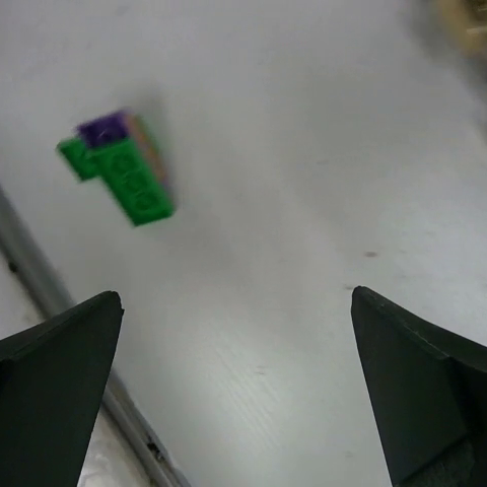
### To get the green brick at column 131, row 180 more centred, should the arm rotate the camera a bit right?
No

### Assuming x increases rightward, does the green brick at column 131, row 180 have a smaller x-coordinate than the image's centre pixel?
Yes

